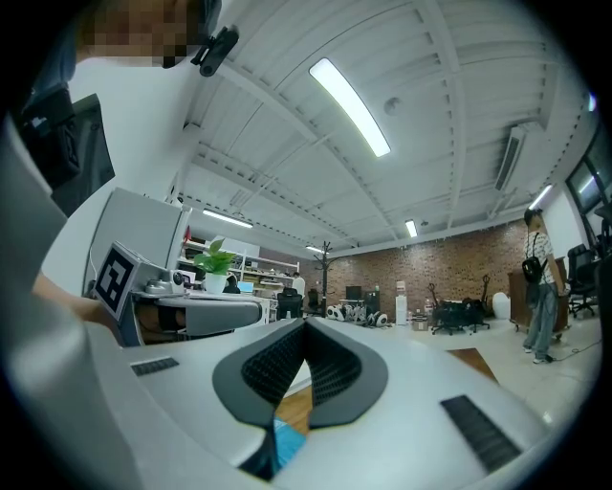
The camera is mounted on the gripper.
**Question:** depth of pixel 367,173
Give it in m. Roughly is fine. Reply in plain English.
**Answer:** 2.1 meters.

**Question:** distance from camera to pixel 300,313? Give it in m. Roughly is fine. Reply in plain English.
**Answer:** It's 3.0 meters away.

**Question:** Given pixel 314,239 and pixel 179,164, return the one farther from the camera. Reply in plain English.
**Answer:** Pixel 314,239 sits farther back.

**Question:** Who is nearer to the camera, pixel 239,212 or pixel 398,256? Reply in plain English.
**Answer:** Closer: pixel 239,212

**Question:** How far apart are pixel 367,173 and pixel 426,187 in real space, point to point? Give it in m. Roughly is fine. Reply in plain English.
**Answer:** Estimated: 1.3 meters.

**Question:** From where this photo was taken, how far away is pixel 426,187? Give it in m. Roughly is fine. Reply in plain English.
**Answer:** Roughly 2.2 meters from the viewpoint.

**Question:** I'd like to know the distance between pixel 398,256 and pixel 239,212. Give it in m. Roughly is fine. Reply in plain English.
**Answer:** I get 4.7 meters.

